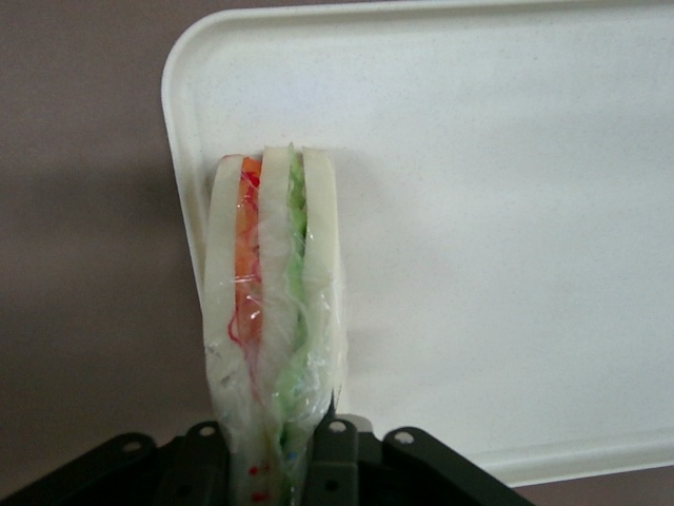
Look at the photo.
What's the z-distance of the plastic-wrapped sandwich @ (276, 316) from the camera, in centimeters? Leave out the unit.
11.5
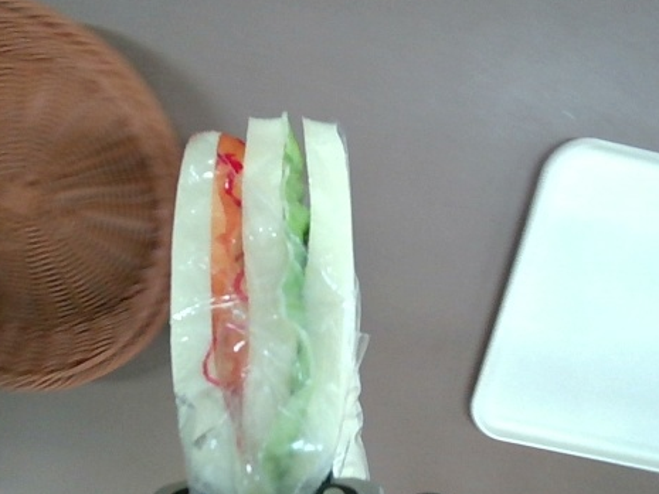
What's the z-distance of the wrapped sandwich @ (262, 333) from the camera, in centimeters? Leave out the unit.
11.8
